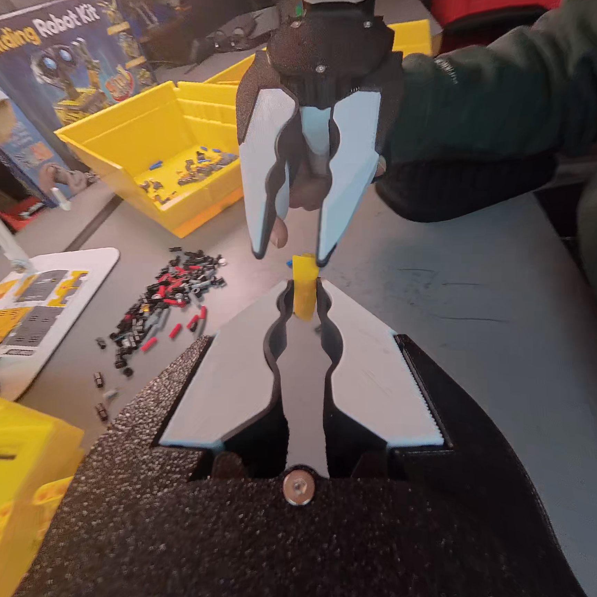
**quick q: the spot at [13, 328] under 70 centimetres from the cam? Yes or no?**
Yes

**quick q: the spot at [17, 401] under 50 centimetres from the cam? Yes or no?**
Yes

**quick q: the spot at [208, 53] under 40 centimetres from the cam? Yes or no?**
No

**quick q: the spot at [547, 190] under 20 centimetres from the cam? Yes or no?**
No

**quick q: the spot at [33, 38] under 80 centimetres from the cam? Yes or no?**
Yes

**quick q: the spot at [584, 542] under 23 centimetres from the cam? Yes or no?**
Yes

